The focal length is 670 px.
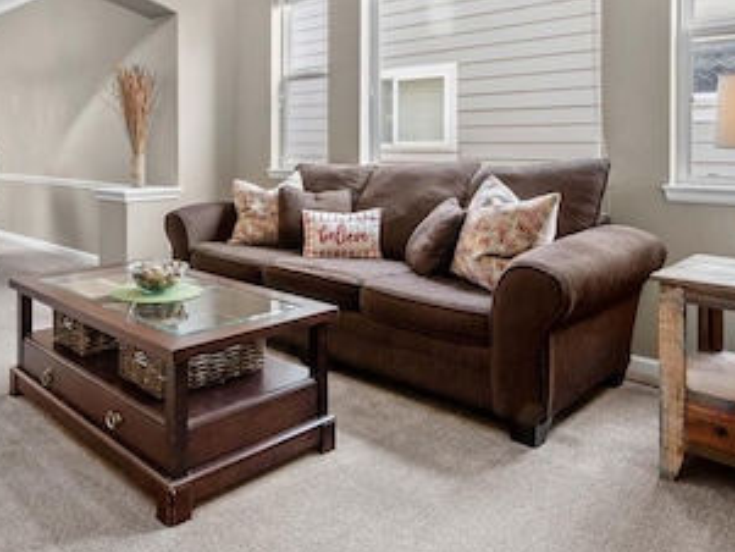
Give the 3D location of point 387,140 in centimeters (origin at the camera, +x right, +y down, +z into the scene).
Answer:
(10, -87, 421)

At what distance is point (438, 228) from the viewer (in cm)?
314

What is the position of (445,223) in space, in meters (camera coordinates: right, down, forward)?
(0.33, -0.26, 3.14)

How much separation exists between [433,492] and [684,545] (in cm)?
63

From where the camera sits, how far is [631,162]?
129 inches

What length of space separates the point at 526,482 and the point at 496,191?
132 centimetres

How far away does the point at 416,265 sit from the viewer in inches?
124

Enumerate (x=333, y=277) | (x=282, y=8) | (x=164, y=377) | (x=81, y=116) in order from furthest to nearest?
(x=81, y=116) → (x=282, y=8) → (x=333, y=277) → (x=164, y=377)

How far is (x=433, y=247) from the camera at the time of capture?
313cm

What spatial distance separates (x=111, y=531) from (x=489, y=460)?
122 centimetres

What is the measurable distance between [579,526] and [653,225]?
1.65 m

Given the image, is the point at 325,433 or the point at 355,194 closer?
the point at 325,433

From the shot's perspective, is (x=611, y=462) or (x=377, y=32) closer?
(x=611, y=462)

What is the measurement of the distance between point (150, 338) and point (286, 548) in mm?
654

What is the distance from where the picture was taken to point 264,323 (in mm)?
2145

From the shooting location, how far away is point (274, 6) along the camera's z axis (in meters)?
4.59

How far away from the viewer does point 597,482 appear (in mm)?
2301

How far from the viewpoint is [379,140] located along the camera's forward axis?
4227 millimetres

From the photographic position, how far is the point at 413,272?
317 centimetres

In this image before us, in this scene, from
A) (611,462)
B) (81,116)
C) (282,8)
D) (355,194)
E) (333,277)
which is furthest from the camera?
(81,116)

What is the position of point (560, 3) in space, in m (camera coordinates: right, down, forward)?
(0.96, -1.39, 3.41)

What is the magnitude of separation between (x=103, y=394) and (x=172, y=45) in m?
3.22

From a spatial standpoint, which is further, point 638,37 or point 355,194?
point 355,194
